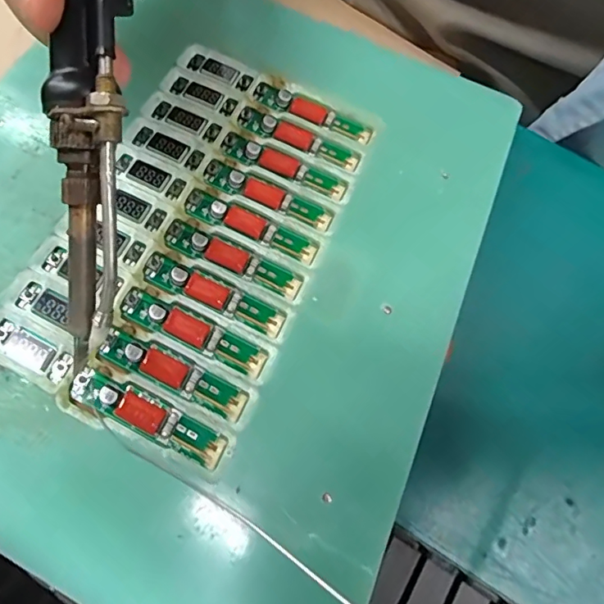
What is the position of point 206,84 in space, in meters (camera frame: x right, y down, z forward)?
(-0.046, -0.103, 0.209)

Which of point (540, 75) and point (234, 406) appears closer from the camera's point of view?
point (234, 406)

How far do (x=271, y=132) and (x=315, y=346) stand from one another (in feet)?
0.322

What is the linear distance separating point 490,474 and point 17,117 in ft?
0.843

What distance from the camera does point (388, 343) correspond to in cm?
18.9

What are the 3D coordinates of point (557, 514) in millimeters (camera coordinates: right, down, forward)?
(102, 86, 236)

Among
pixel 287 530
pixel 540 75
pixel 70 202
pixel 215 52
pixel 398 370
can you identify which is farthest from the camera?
pixel 540 75

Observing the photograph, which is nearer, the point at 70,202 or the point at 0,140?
the point at 70,202

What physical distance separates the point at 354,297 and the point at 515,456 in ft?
0.358

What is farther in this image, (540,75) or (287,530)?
(540,75)

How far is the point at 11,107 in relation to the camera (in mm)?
179

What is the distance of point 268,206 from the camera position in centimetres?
19.7

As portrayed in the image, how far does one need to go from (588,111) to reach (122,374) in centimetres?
24.0

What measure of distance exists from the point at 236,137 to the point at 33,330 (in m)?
0.117

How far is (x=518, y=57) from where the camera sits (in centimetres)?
26.3

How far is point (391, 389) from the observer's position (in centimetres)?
18.4

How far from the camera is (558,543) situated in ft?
0.766

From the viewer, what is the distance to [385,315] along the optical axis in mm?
192

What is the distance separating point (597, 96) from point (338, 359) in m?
0.175

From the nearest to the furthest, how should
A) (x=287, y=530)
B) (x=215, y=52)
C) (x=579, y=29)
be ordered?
(x=287, y=530)
(x=215, y=52)
(x=579, y=29)

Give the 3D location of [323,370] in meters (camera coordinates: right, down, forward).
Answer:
(0.005, 0.023, 0.181)

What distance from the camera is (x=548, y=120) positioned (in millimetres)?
270

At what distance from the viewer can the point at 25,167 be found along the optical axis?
0.571 feet
